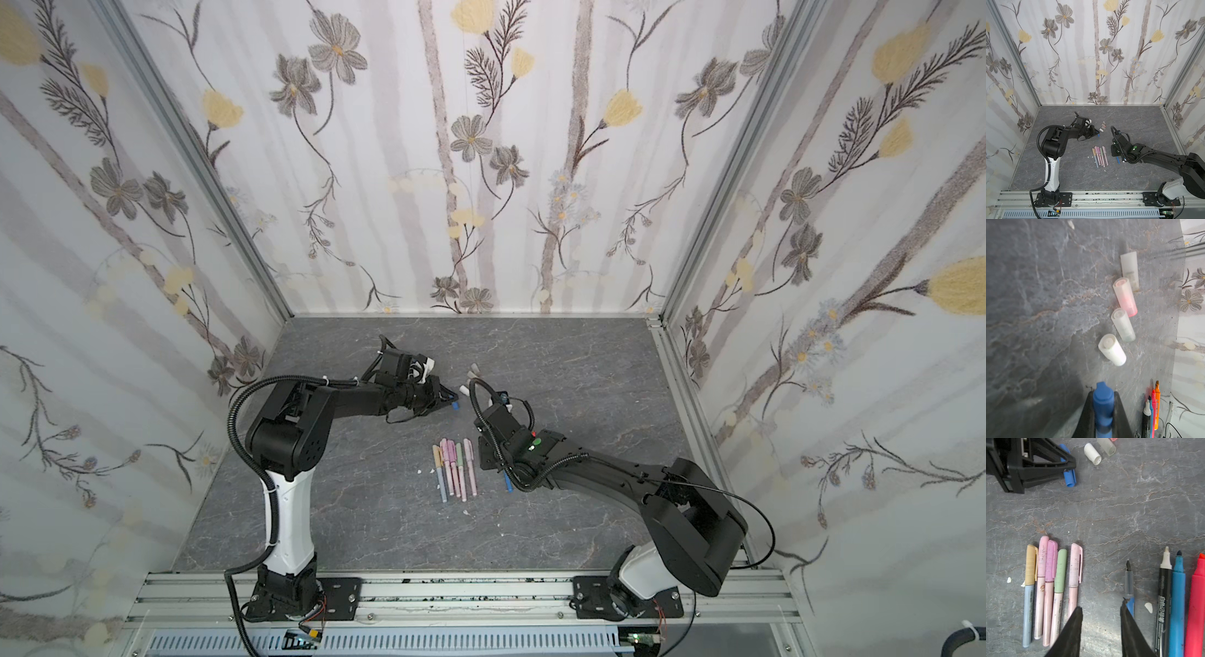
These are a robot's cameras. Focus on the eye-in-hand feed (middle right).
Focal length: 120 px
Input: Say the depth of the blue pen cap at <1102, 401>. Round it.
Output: Around 7 cm
